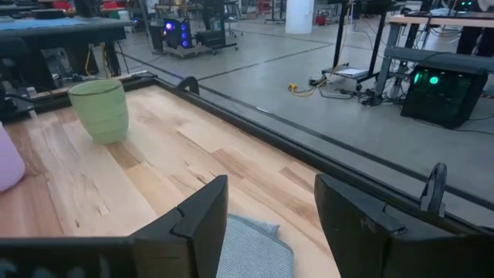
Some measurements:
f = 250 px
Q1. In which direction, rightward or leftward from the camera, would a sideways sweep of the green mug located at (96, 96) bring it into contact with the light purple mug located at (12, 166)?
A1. leftward

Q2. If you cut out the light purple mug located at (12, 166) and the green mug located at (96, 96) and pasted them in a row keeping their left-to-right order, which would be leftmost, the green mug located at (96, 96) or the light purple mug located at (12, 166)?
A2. the light purple mug

